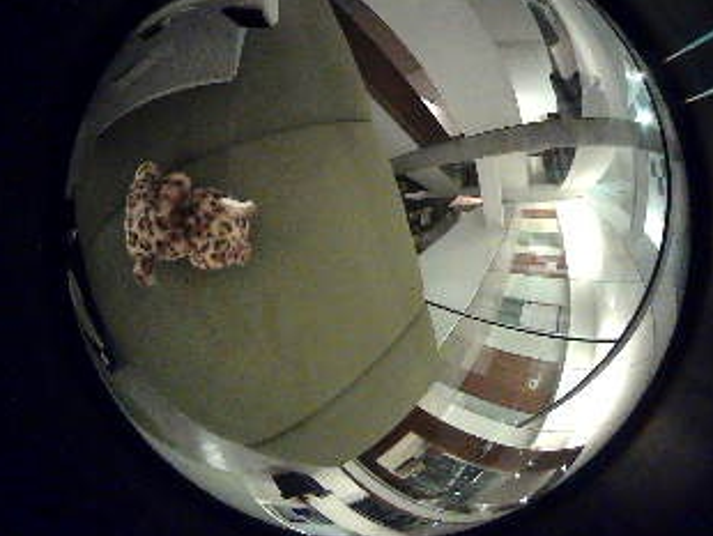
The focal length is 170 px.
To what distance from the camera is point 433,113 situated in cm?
378.2

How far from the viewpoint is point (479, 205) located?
516.5cm

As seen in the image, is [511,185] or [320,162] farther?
[511,185]

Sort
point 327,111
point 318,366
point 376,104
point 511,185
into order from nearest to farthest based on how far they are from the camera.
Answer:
1. point 327,111
2. point 318,366
3. point 376,104
4. point 511,185

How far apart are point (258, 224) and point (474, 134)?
4865mm

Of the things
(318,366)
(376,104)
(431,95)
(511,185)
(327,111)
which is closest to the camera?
(327,111)

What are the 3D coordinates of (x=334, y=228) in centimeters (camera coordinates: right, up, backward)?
(-4.1, 7.1, -31.1)

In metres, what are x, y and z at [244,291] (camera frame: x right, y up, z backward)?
(-0.173, -0.043, -0.246)

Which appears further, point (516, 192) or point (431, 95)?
point (516, 192)

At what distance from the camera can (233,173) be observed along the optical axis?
0.635 feet

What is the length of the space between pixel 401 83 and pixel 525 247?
20.513 ft

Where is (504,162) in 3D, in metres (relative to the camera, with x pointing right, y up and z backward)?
(4.544, 2.959, -3.334)

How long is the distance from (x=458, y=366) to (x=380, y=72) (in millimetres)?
6381

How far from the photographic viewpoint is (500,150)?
239.3cm

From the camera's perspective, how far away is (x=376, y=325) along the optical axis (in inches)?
16.95

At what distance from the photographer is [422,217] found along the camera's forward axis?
18.382ft

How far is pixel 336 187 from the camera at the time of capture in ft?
0.963

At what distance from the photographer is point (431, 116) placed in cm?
392.6

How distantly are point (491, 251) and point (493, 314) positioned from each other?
130.9cm

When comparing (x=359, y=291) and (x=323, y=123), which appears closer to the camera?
(x=323, y=123)

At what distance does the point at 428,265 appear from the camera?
3479mm

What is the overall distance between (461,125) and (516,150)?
148.3cm

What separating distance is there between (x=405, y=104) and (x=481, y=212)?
4.383 meters
